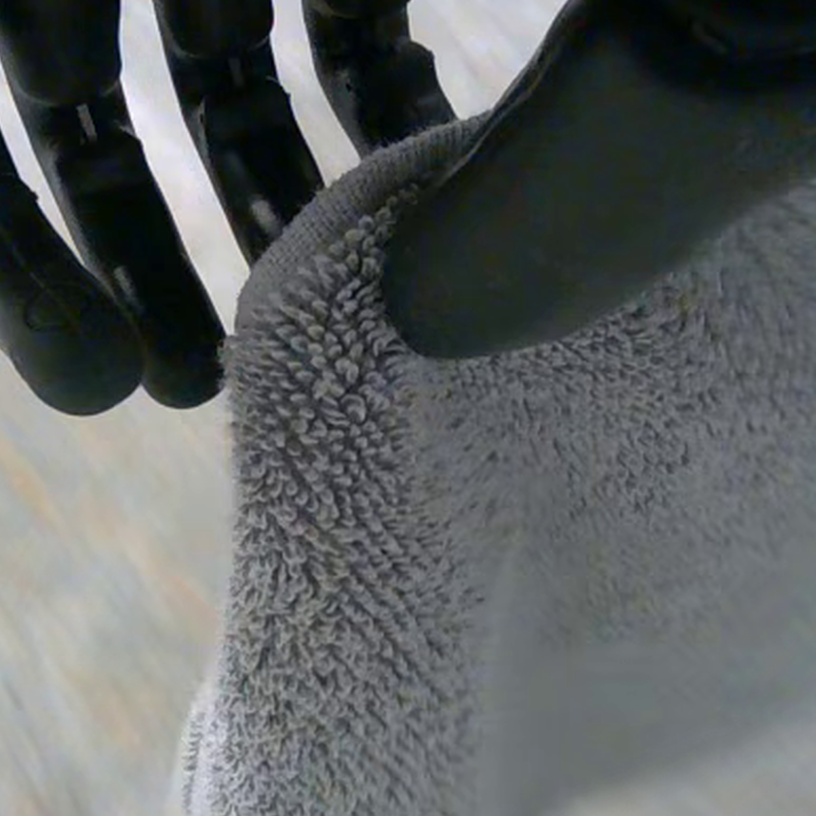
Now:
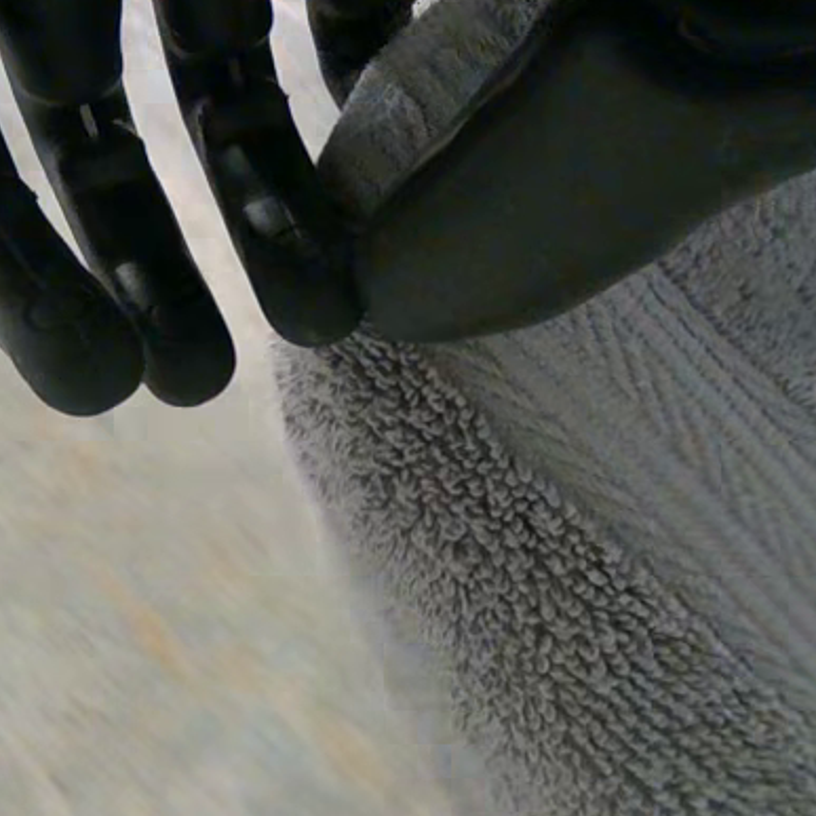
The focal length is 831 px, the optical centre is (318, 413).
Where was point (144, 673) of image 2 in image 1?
[14, 516]
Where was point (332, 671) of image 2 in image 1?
[178, 528]
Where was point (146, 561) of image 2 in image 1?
[25, 420]
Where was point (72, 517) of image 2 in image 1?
out of view
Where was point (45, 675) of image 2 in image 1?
out of view
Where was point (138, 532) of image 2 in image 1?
[20, 393]
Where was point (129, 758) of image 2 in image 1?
out of view
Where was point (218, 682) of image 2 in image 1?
[78, 528]
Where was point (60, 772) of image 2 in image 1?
out of view
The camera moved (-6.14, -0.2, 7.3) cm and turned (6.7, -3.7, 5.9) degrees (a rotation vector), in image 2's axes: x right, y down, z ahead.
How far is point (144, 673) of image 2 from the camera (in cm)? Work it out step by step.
Match in image 1: (14, 516)
Lens distortion: small
With the camera's turn undone = (14, 516) rotated by (-6.7, 3.7, -5.9) degrees = (84, 642)
Parallax in x = 84 - 144 = -60 px
Pixels from centre = 84 - 318 = -234 px
Depth = (focal length * move right - pixels from centre * move ahead) / parallax = (831 * (-6.14) - (-234) * 7.3) / (-60) = (-5102.34 - (-1708.2)) / (-60) = -3394.14 / (-60) = 56.6 cm
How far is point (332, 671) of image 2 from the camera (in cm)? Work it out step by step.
Match in image 1: (178, 528)
Lens distortion: small
With the camera's turn undone = (178, 528) rotated by (-6.7, 3.7, -5.9) degrees = (248, 639)
Parallax in x = 248 - 332 = -84 px
Pixels from centre = 248 - 318 = -70 px
Depth = (focal length * move right - pixels from centre * move ahead) / parallax = (831 * (-6.14) - (-70) * 7.3) / (-84) = (-5102.34 - (-511)) / (-84) = -4591.34 / (-84) = 54.7 cm
